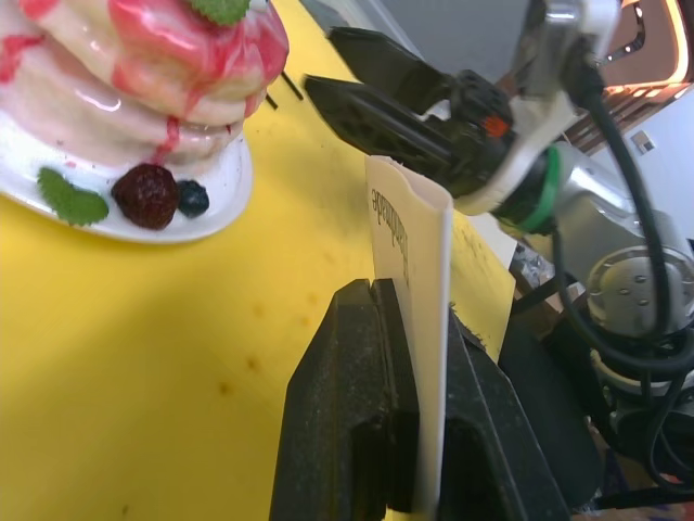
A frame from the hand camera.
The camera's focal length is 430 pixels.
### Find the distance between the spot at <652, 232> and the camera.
Approx. 7.5 in.

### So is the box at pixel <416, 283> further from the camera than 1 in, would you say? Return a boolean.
True

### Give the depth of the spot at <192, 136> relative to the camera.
Approx. 5.5 in.

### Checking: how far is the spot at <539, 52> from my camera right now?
Approx. 6.9 in.

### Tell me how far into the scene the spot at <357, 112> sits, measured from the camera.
Approx. 7.8 in.

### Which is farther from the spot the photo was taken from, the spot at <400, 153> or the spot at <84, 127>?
The spot at <400, 153>.

